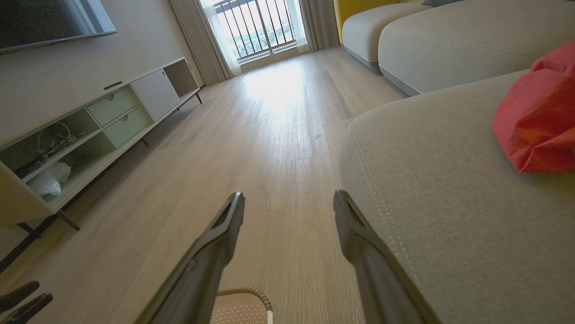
point <338, 22> to point <206, 149> dist (cm)	205
true distance point <253, 145> to point <263, 284> (cm)	79
far object point <263, 284> vs point <102, 38>	point <102, 38>
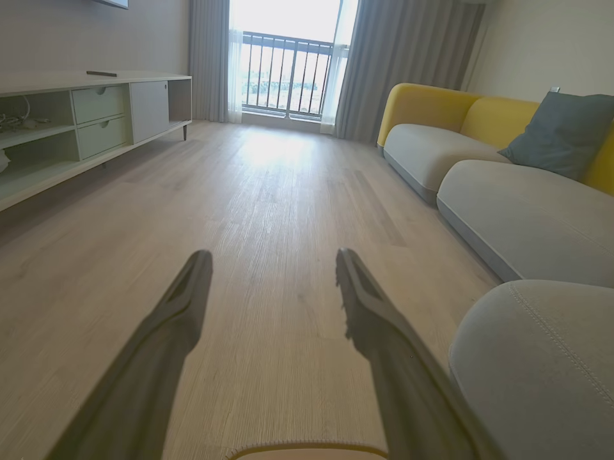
point <93, 222> to point <313, 335> dist (cm)	97
true distance point <587, 370> to point <7, 304> (cm)	123
far object point <535, 116> vs point <93, 222>	point <535, 116>
